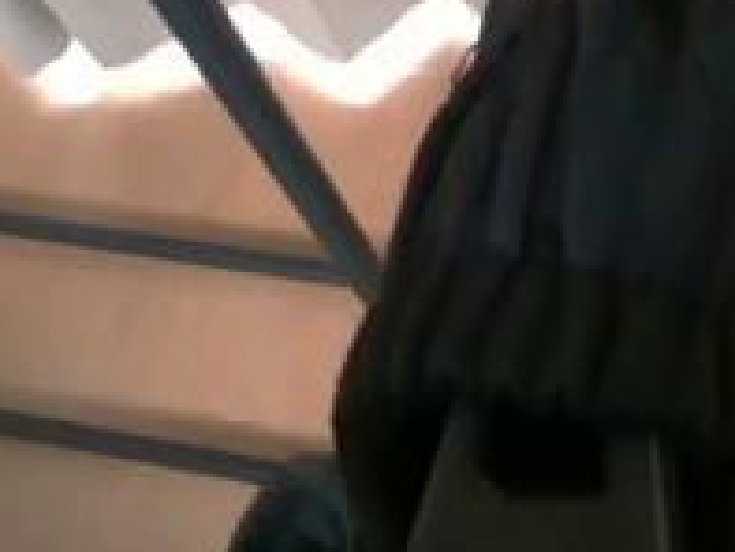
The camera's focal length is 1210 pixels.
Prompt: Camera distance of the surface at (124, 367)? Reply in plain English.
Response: The camera sees the surface at (124, 367) at a depth of 102.5 cm.

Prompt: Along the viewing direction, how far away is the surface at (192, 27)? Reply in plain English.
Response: Along the camera's viewing axis, the surface at (192, 27) is 48.7 cm out.

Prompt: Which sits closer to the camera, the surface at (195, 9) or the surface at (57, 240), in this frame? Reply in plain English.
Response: Comparing the surface at (195, 9) and the surface at (57, 240), the smaller distance from the camera belongs to the surface at (195, 9).

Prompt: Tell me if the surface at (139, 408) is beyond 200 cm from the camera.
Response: No.

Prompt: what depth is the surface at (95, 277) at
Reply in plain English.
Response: Seen from the camera, the surface at (95, 277) lies at a depth of 106.8 cm.

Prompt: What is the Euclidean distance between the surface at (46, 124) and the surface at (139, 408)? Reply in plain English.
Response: distance from the surface at (46, 124) to the surface at (139, 408) is roughly 29.8 cm

